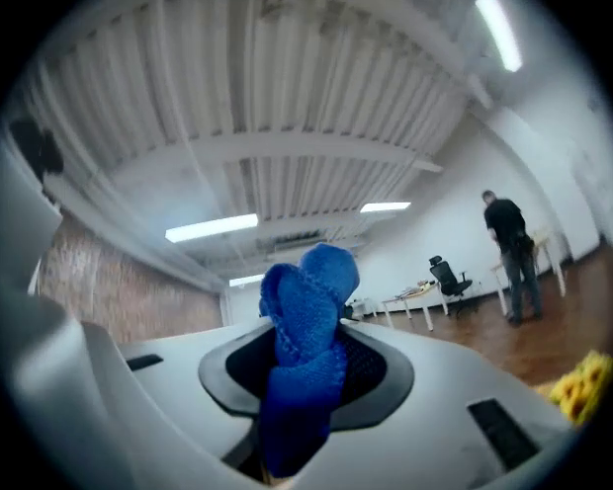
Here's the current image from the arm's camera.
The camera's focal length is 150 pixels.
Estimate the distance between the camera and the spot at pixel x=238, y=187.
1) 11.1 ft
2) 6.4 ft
2)
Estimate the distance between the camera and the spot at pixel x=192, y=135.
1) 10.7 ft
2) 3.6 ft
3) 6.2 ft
2)
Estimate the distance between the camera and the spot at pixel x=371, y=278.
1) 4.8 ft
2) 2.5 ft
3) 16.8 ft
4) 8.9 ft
3)
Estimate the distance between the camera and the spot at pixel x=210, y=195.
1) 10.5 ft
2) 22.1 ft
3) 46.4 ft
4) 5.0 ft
4)
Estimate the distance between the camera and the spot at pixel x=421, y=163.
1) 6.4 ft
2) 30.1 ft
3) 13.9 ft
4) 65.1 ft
1)
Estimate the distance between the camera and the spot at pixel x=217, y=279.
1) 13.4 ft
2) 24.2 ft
1)
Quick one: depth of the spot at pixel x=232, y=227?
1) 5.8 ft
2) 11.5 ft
1)
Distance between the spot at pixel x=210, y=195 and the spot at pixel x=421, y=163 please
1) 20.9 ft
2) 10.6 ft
2)
